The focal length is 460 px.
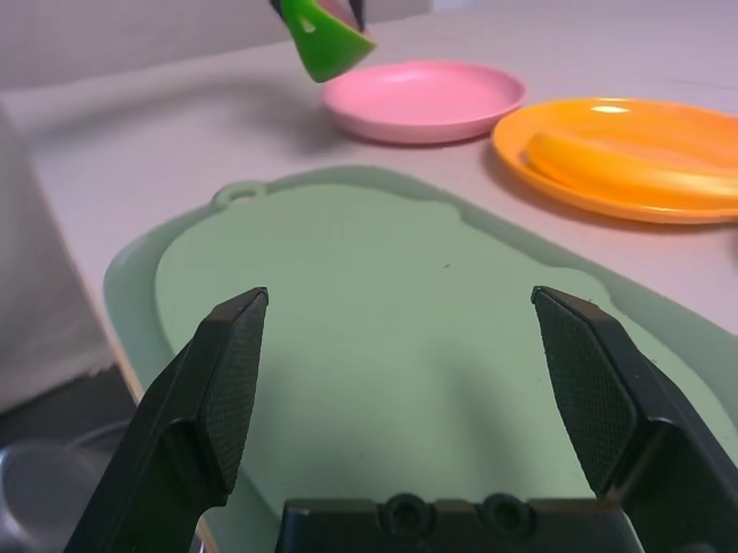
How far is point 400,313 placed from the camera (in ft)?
0.688

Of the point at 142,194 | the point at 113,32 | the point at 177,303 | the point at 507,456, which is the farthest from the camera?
the point at 113,32

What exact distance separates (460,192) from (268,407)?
0.619ft

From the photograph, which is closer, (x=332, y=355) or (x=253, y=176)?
(x=332, y=355)

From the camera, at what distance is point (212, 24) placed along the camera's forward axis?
0.828 meters

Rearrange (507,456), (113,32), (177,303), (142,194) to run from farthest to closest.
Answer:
(113,32) → (142,194) → (177,303) → (507,456)

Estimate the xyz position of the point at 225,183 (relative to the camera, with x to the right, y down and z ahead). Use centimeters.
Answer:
(-9.9, -6.7, 32.7)

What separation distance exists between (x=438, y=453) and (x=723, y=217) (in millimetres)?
212

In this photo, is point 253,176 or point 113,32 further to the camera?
point 113,32

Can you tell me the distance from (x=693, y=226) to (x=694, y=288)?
0.060m

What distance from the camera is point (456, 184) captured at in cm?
30.2

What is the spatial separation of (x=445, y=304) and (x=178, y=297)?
13.1cm

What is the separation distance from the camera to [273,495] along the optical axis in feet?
0.467

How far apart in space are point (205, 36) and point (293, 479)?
89.1cm

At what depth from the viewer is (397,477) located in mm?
147

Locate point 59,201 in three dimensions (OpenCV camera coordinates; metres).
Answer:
(-0.210, -0.052, 0.311)

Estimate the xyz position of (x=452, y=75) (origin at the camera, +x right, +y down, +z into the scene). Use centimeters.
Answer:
(9.3, -20.9, 46.9)

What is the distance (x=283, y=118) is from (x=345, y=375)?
31.9cm

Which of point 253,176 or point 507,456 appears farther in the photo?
point 253,176

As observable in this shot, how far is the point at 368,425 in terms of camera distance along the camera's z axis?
16.2 centimetres

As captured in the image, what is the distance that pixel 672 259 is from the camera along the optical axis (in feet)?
0.753

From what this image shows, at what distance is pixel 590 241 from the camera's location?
0.246m

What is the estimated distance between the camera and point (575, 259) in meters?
0.234
